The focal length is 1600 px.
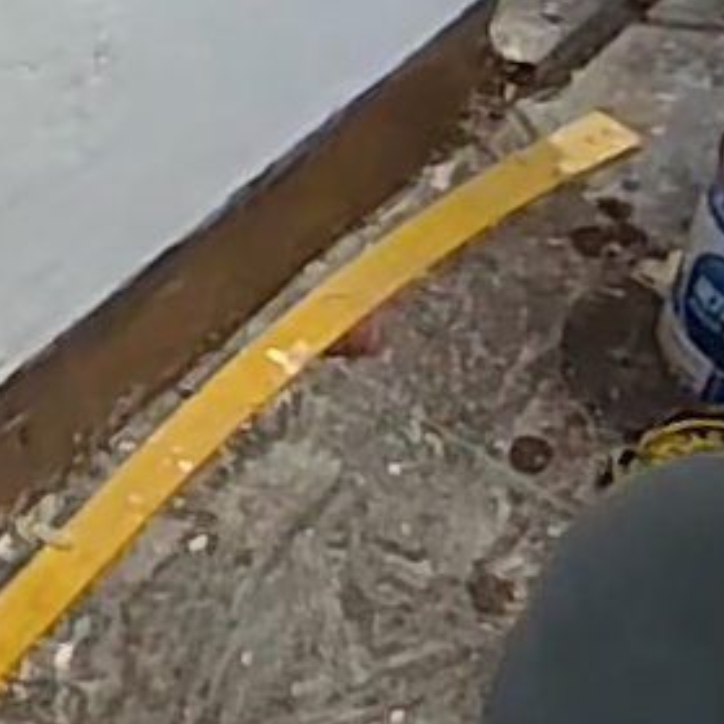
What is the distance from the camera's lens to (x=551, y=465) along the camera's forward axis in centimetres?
78.3

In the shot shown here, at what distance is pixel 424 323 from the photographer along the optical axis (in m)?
0.838

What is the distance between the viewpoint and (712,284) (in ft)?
2.526

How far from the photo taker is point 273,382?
0.799 metres

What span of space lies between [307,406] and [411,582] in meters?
0.112

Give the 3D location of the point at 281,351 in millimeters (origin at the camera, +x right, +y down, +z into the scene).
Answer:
(-41, -5, 811)

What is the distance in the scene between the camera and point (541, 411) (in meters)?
0.806

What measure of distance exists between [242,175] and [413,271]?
156mm

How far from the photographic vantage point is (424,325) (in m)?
0.835

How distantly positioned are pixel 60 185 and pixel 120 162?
0.034 meters

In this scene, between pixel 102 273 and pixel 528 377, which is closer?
pixel 102 273

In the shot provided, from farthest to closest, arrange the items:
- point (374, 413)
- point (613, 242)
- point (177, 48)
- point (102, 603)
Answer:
point (613, 242), point (374, 413), point (102, 603), point (177, 48)

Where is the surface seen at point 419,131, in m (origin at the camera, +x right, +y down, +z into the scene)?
(0.032, -0.133, 0.930)

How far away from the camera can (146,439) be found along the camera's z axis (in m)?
0.766

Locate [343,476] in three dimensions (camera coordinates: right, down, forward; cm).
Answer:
(-0.9, 5.5, 76.9)

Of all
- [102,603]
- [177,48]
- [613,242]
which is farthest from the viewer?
[613,242]

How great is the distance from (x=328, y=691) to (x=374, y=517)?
0.322 feet

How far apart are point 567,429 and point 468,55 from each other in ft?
0.874

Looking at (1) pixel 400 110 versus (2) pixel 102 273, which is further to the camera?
(1) pixel 400 110

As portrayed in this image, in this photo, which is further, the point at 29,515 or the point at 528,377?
the point at 528,377

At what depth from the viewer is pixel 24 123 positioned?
0.579 m

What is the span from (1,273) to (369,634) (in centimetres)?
23.2

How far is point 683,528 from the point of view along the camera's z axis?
1.060ft
